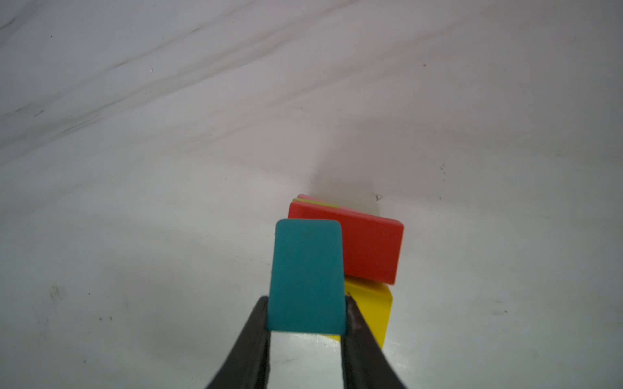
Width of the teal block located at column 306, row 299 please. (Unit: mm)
28 mm

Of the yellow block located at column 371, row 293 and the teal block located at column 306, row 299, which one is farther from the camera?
the yellow block

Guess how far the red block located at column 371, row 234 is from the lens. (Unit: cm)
11.2 cm

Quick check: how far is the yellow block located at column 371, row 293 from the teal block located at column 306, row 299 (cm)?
4.9 cm

